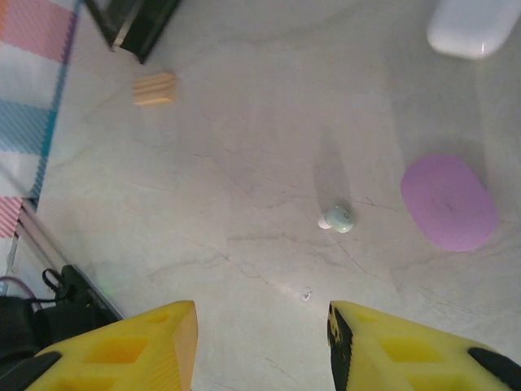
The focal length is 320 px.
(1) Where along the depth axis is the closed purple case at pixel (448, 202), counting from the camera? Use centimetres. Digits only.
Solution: 18.4
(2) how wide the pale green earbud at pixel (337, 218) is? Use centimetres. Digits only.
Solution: 2.4
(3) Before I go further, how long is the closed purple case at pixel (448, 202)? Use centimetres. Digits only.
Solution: 5.9
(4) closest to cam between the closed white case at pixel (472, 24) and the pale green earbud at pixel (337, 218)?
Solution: closed white case
